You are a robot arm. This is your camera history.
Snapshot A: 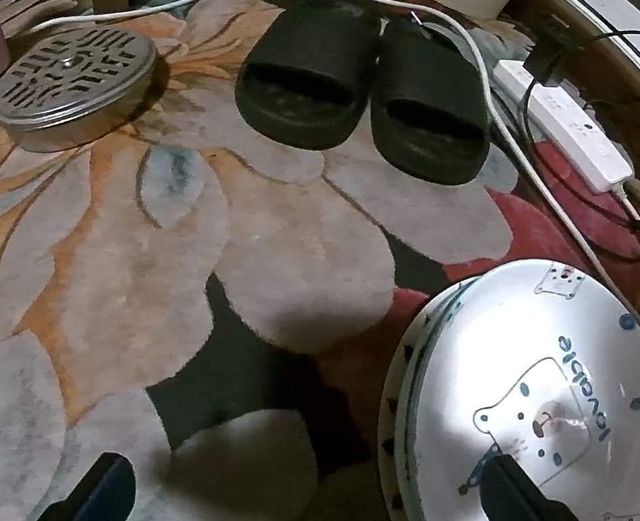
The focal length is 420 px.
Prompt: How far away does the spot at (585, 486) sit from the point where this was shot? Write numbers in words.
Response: One hundred seventy-eight millimetres

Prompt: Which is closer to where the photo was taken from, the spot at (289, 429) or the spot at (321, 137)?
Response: The spot at (289, 429)

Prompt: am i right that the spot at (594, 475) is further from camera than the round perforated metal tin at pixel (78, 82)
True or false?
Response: False

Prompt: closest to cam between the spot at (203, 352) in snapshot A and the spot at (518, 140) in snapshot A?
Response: The spot at (203, 352) in snapshot A

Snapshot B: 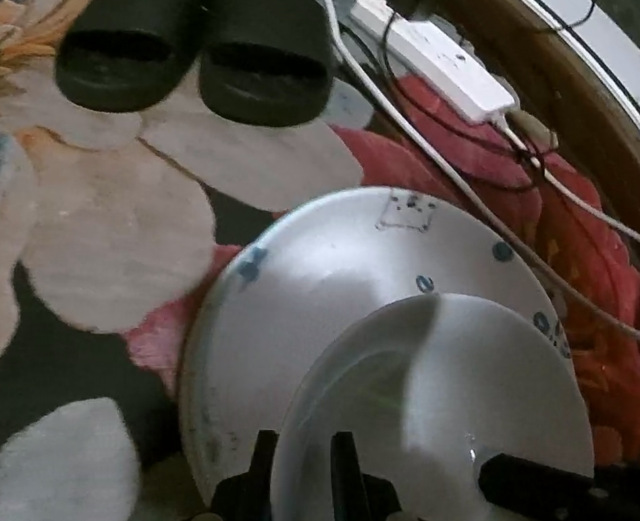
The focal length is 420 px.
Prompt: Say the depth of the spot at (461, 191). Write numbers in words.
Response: Three hundred fifteen millimetres

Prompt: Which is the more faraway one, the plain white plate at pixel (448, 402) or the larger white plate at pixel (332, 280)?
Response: The larger white plate

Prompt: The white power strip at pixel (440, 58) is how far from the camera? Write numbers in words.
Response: Three hundred sixty-eight millimetres

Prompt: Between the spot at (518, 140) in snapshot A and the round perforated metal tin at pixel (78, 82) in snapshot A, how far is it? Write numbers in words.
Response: Three hundred eighty-five millimetres

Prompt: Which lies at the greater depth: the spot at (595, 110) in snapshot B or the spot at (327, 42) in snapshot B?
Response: The spot at (595, 110) in snapshot B

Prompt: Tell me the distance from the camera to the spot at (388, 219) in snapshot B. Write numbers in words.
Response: Two hundred one millimetres

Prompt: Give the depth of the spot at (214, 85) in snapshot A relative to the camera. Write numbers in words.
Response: Three hundred seventeen millimetres

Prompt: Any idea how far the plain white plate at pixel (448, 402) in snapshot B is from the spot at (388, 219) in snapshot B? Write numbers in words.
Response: Ninety-five millimetres

